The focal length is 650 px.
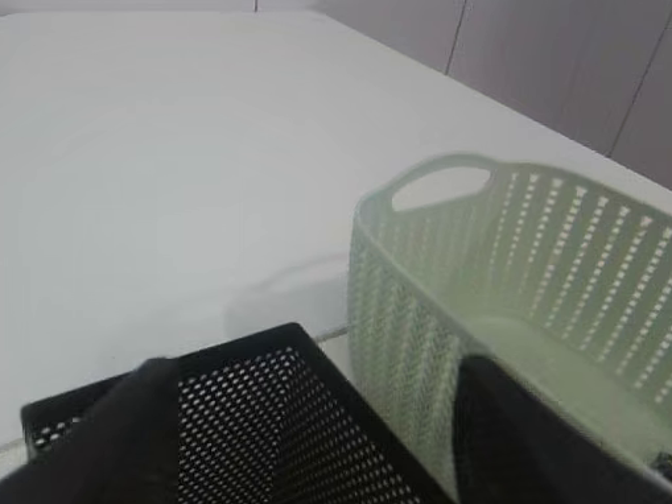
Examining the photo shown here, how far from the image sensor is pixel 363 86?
670 millimetres

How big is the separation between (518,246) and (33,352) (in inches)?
9.79

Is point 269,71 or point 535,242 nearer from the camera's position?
point 535,242

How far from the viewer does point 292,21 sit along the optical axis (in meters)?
0.839

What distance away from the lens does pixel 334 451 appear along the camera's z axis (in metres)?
0.163

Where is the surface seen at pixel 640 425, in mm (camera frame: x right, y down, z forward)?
(143, 81, 318)

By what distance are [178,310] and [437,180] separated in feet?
0.832

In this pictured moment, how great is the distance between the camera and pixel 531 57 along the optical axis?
54.12 inches

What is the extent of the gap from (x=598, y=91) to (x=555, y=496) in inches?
67.07

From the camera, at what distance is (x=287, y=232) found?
414 millimetres

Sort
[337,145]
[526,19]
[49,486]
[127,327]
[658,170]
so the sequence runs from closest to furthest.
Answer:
[49,486], [127,327], [337,145], [526,19], [658,170]

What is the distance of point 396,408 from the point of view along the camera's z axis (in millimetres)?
264

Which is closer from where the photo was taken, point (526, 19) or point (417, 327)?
point (417, 327)

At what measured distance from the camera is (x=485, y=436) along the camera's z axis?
0.337ft

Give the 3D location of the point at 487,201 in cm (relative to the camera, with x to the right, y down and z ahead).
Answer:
(7.8, -2.6, 34.0)

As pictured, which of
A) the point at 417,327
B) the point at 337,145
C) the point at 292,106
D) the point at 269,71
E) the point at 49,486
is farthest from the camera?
the point at 269,71

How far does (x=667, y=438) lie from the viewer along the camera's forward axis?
0.312 meters

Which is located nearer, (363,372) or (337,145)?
(363,372)

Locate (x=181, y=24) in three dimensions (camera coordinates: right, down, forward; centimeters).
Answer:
(-18.2, -26.8, 75.3)

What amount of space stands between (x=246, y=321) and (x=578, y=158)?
15.36 inches

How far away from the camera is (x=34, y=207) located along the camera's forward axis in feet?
1.272

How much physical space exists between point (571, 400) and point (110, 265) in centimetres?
24.9

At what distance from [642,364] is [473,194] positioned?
0.379 ft
